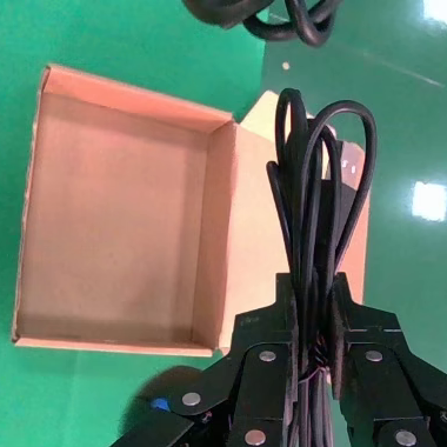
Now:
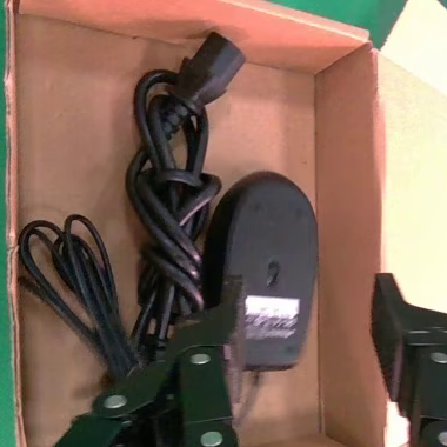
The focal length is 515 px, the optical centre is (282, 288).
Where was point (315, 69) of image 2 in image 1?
[207, 131]
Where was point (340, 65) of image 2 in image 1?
[219, 130]
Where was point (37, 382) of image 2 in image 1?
[32, 280]
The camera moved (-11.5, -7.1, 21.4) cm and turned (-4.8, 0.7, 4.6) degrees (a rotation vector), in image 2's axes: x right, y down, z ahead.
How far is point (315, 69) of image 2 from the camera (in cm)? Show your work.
In image 1: (207, 131)
Lens distortion: small
Corrected for the turn = (207, 131) rotated by (4.8, -0.7, -4.6) degrees = (184, 89)
Disparity in x = 184 - 315 = -131 px
Pixels from centre = 184 - 282 = -98 px
Depth = (focal length * move right - pixels from centre * move ahead) / disparity = (515 * (-11.5) - (-98) * 21.4) / (-131) = (-5922.5 - (-2097.2)) / (-131) = -3825.3 / (-131) = 29.2 cm
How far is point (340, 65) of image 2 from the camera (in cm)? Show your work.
In image 1: (219, 130)
Lens distortion: small
Corrected for the turn = (219, 130) rotated by (4.8, -0.7, -4.6) degrees = (196, 87)
Disparity in x = 196 - 340 = -144 px
Pixels from centre = 196 - 282 = -86 px
Depth = (focal length * move right - pixels from centre * move ahead) / disparity = (515 * (-11.5) - (-86) * 21.4) / (-144) = (-5922.5 - (-1840.4)) / (-144) = -4082.1 / (-144) = 28.3 cm
